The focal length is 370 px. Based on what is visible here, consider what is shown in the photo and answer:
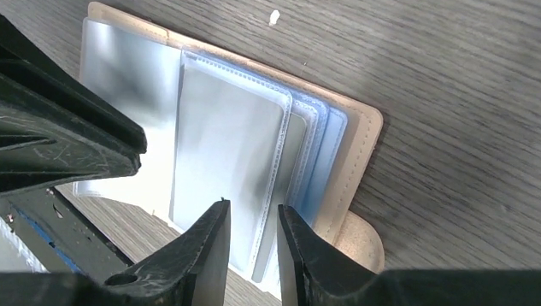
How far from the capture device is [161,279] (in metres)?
0.071

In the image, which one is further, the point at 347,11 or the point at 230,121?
the point at 230,121

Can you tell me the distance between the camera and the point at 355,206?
142 millimetres

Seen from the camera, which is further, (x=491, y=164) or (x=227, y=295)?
(x=227, y=295)

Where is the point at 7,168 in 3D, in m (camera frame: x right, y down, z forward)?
(-0.115, 0.007, 0.156)

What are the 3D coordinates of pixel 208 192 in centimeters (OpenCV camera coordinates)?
(-2.9, 1.9, 17.3)

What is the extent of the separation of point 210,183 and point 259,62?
5.9cm

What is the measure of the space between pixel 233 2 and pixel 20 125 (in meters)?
0.096

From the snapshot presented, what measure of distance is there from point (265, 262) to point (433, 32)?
4.44 inches

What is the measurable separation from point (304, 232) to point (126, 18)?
14.1 centimetres

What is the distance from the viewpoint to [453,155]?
0.118 metres

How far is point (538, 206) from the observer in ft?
0.357

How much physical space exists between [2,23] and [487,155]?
0.185 m

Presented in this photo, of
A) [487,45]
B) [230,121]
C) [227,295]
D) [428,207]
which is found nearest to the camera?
[487,45]

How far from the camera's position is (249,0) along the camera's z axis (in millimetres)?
143

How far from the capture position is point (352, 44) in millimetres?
126

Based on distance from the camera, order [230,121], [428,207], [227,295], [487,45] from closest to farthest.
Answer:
[487,45]
[428,207]
[230,121]
[227,295]

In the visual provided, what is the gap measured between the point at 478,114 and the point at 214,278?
0.302ft

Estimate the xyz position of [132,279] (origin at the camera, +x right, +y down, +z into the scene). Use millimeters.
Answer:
(-28, 25, 72)

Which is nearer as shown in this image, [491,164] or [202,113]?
[491,164]

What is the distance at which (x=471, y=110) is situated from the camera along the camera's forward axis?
4.40 inches

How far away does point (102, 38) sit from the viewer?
0.618 ft

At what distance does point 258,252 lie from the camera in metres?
0.165
